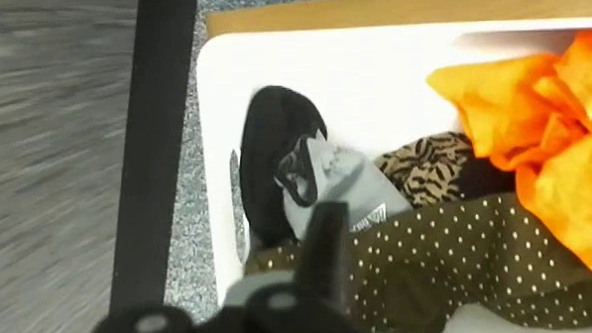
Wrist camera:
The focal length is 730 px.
Can you tell how far the spot at [150, 157] is from the camera, in inches? Tell me briefly.
The spot at [150, 157] is at a depth of 53.5 inches.
What's the distance between the spot at [327, 89] and the spot at [465, 3], in inches? Reply in plain English.
Straight-line distance, the spot at [327, 89] to the spot at [465, 3]: 6.2 inches.
Say which is more distant from the camera: the spot at [561, 110] or the spot at [327, 89]. Answer in a sentence.
Out of the spot at [561, 110] and the spot at [327, 89], the one further from the camera is the spot at [327, 89].
depth of the spot at [17, 34]
In inches, please. Answer in a sentence.
The z-distance from the camera to the spot at [17, 34] is 34.5 inches.
